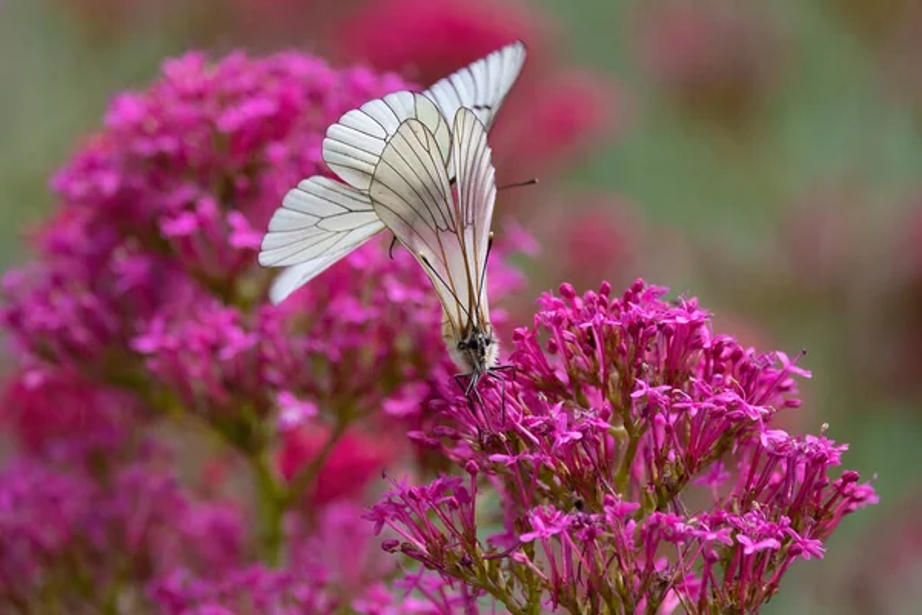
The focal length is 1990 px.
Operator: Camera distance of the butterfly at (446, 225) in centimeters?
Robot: Around 27.8 cm.
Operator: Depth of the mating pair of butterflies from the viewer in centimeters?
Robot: Around 27.6 cm.
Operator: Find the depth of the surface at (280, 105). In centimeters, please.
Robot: Around 32.0 cm.
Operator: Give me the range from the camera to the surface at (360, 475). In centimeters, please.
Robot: Around 34.8 cm.
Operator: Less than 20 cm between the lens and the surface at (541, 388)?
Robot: No.
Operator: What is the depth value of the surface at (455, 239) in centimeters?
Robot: Around 27.9 cm.
